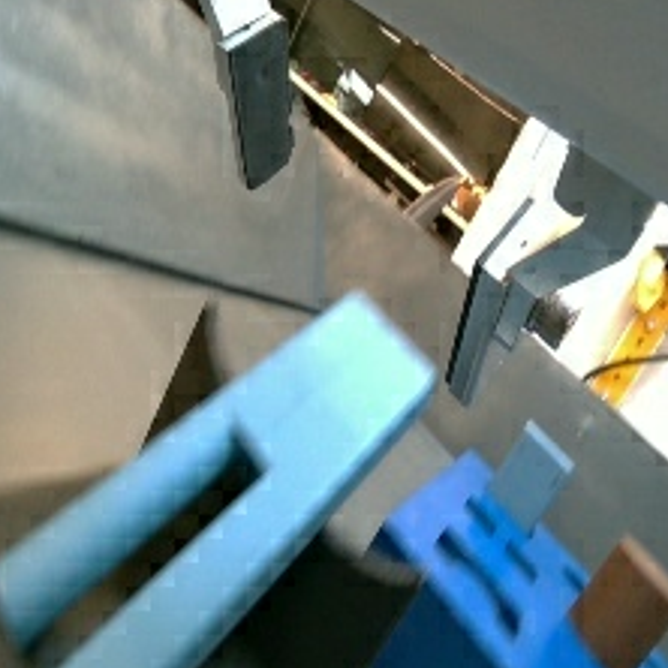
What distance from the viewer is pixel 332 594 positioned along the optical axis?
6.48 inches

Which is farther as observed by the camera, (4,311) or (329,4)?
(329,4)

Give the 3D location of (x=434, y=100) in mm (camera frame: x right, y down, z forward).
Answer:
(561, -972, 2616)

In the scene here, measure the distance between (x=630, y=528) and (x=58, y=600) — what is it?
0.54m

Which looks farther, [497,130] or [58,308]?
[497,130]

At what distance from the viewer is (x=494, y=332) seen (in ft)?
0.38

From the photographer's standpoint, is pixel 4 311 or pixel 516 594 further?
pixel 516 594

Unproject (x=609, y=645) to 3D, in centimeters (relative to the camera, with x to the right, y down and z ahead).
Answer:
(15.9, 13.5, 26.6)

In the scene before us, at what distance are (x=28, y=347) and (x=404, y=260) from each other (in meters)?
0.47

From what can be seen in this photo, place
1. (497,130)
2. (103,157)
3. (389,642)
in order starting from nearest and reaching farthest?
(389,642)
(103,157)
(497,130)

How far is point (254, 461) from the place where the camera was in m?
0.16

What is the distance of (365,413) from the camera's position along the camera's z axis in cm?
17.5

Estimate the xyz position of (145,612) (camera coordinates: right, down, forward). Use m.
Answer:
(-0.051, 0.057, 0.125)

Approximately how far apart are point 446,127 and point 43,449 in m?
2.64

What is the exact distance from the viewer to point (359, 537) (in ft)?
1.01

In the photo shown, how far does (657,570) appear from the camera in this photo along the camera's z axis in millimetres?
276

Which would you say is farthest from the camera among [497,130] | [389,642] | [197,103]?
[497,130]

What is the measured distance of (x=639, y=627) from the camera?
0.26 m

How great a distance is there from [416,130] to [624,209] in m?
2.71

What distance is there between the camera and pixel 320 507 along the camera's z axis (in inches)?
6.07

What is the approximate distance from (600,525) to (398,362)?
0.43 metres

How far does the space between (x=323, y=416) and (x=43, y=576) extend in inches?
3.63

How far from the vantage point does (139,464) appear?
0.490 ft
